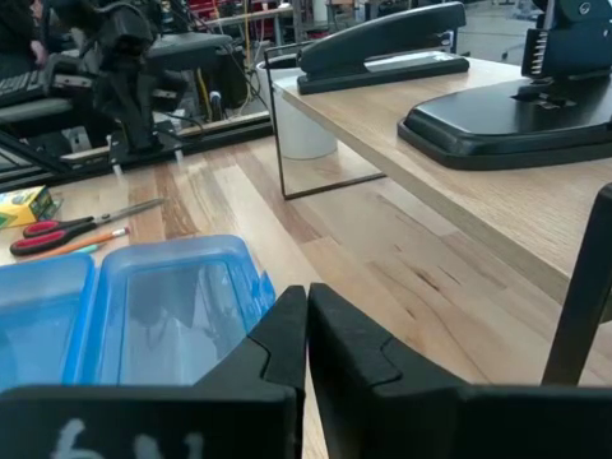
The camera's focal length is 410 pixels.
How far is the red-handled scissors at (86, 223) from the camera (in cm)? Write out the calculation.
Actual size: about 19.8 cm
Opposite edges: (11, 245), (163, 202)
Apparent size = sqrt((163 - 11)^2 + (245 - 202)^2) = 158 px
Distance = focal length * actual size / apparent size = 410 * 19.8 / 158 = 51.4 cm
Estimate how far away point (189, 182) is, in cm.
62.8
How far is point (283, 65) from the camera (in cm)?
63.3
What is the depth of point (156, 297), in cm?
40.0
